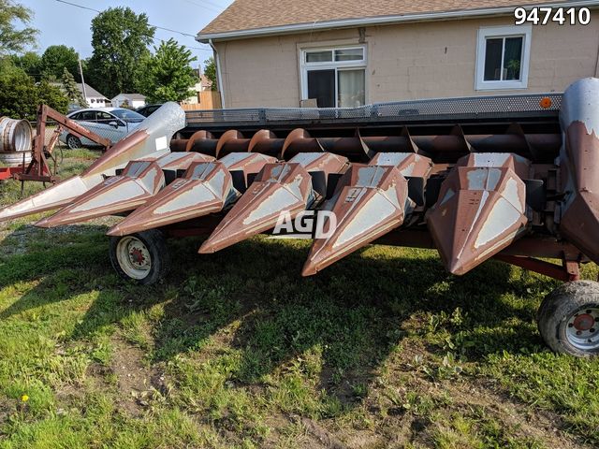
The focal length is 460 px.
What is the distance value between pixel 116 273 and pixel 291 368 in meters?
2.34

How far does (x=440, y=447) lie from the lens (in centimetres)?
227

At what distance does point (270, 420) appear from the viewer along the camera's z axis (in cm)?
255

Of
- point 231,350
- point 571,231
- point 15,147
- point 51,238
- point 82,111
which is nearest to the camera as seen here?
point 571,231

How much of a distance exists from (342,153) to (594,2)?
660 cm

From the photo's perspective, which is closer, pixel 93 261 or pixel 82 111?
pixel 93 261

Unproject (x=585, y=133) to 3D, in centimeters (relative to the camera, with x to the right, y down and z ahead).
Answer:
(183, -58, 292)

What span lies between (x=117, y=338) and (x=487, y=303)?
2832mm

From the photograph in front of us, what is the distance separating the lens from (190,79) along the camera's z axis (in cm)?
2853

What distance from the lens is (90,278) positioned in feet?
14.6

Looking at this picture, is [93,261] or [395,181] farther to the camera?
[93,261]

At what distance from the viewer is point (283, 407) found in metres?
2.61

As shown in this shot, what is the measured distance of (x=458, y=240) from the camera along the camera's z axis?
7.69 ft

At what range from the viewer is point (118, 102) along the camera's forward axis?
219 feet

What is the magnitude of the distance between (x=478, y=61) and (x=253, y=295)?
7224mm

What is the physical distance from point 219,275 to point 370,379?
1994 millimetres

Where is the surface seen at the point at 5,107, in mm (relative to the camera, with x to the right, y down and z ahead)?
(-14347, -5725, 22234)

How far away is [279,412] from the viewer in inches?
102

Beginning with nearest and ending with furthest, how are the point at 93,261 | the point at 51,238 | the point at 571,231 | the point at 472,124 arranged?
1. the point at 571,231
2. the point at 472,124
3. the point at 93,261
4. the point at 51,238

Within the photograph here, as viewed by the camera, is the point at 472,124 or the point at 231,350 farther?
the point at 472,124

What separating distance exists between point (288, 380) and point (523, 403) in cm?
135

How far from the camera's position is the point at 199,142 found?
4680mm

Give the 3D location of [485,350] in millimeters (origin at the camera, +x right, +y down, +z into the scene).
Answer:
(1207, 818, 2963)
